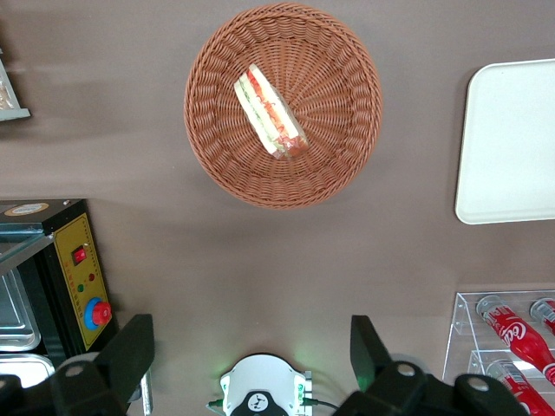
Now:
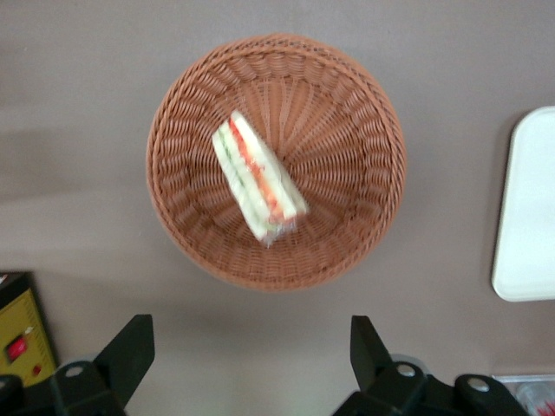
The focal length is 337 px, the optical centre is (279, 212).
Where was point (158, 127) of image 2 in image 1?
[194, 75]
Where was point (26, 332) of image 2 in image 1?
[84, 245]
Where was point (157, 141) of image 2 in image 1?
[193, 86]
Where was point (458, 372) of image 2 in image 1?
[429, 288]
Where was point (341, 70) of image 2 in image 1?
[332, 30]
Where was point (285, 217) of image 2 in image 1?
[290, 137]
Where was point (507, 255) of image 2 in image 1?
[467, 186]
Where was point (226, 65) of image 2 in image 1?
[246, 27]
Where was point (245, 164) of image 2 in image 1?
[260, 101]
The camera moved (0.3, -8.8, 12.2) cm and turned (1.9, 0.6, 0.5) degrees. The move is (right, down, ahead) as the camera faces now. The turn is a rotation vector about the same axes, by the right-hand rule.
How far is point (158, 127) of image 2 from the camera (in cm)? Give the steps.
In image 1: (194, 75)
Lens distortion: small
With the camera's turn undone = (194, 75) rotated by (-1.9, -0.6, -0.5) degrees = (190, 88)
Disparity in y = 88 - 127 = -39 px
Pixels from centre = 88 - 212 = -124 px
Depth = (focal length * move down - pixels from centre * move ahead) / disparity = (337 * (-8.8) - (-124) * 12.2) / (-39) = (-2965.6 - (-1512.8)) / (-39) = -1452.8 / (-39) = 37.3 cm
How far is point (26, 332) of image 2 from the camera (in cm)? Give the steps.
In image 1: (84, 245)
Lens distortion: small
With the camera's turn undone = (84, 245) rotated by (-1.9, -0.6, -0.5) degrees = (79, 258)
Disparity in y = 258 - 332 = -74 px
Pixels from centre = 258 - 212 = 46 px
Depth = (focal length * move down - pixels from centre * move ahead) / disparity = (337 * (-8.8) - 46 * 12.2) / (-74) = (-2965.6 - 561.2) / (-74) = -3526.8 / (-74) = 47.7 cm
